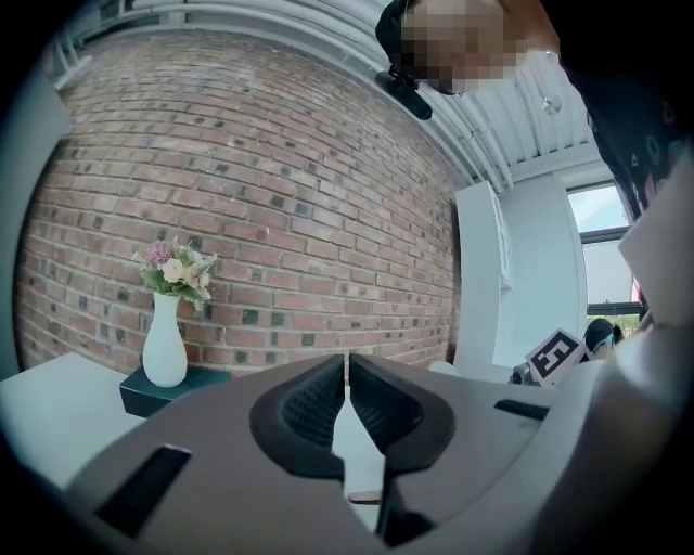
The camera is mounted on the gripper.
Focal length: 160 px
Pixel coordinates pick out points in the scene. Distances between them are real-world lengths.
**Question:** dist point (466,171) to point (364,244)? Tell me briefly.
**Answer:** ~2011 millimeters

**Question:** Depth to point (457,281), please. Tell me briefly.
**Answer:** Close to 1113 millimeters.

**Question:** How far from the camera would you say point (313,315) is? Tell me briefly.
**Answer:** Maybe 525 millimeters.

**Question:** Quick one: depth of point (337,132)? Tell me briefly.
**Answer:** 626 millimeters from the camera.

